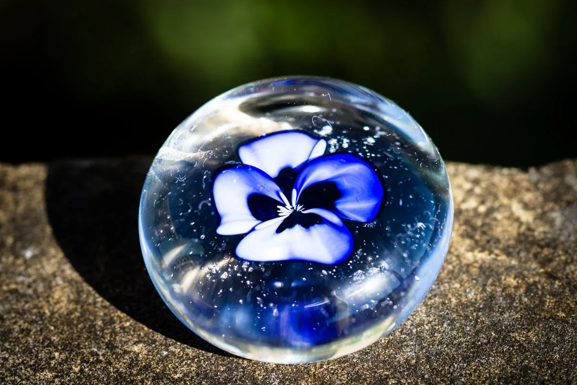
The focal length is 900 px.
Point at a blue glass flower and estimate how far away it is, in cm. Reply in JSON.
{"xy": [294, 199], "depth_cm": 20.1}
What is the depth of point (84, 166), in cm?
28.4
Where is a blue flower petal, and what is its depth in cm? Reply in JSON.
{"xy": [299, 240], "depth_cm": 19.4}
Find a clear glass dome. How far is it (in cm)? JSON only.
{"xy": [296, 220], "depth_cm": 19.7}
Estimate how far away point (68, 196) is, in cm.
27.3
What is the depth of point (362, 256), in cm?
19.3
